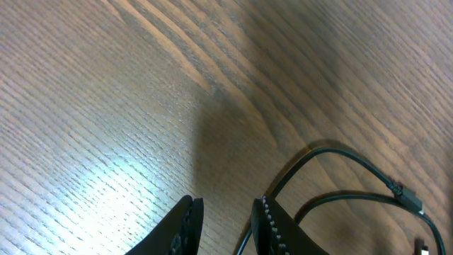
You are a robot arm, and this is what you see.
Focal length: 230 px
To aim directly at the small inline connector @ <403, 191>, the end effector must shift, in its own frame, down.
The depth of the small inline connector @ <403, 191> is 18.7 centimeters.
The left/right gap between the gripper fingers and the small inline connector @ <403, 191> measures 14.4 centimeters right.
